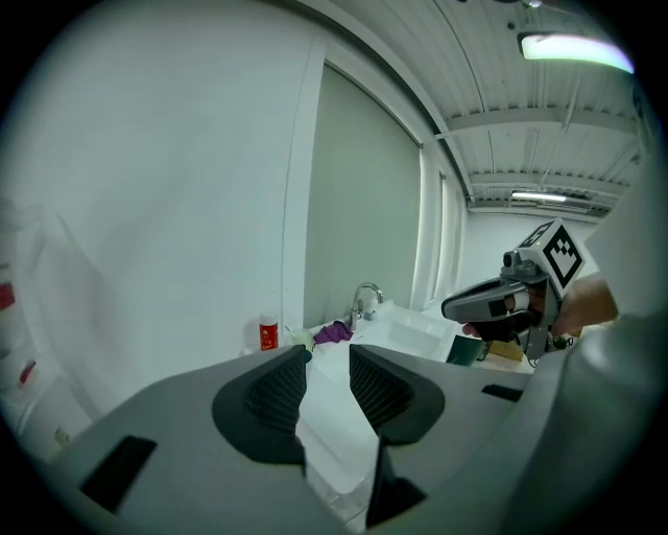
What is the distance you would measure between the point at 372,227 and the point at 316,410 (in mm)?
1052

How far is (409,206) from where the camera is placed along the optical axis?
1.450 metres

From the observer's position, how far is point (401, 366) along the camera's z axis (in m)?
0.068

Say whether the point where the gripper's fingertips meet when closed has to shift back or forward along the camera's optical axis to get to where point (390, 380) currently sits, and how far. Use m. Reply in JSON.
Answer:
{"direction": "back", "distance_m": 0.047}

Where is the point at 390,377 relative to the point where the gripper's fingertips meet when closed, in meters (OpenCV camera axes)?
(0.020, -0.001, -0.046)

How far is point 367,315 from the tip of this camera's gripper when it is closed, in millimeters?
799

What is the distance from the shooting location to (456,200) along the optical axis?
2435 millimetres

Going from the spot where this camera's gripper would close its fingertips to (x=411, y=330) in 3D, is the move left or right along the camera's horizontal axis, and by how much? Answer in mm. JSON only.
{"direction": "right", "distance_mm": 447}

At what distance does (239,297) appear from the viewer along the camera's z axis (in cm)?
46.2

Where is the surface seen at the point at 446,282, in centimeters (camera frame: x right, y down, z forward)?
(195.9, 25.2, 236.4)

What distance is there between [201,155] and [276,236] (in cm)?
35.0

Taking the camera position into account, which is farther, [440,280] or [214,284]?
[440,280]

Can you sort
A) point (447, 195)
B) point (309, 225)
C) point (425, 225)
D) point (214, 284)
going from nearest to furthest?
point (214, 284) → point (309, 225) → point (425, 225) → point (447, 195)

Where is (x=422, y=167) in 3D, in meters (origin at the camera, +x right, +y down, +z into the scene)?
(1.111, -1.245, 1.602)

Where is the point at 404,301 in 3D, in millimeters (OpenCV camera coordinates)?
(799, 371, 1639)

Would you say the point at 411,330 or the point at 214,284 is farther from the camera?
the point at 411,330

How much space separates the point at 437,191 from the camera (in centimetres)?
156.8

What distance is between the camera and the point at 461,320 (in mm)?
161

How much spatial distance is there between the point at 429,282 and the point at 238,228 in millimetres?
1889

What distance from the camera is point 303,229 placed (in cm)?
57.4

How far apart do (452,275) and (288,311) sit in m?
3.449

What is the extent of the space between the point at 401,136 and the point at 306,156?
141.4 cm

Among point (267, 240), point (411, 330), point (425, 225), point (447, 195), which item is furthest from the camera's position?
point (447, 195)

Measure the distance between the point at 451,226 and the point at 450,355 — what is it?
228.0cm

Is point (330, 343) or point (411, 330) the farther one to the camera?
point (411, 330)

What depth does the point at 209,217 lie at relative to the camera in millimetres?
374

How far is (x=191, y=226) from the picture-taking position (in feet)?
1.136
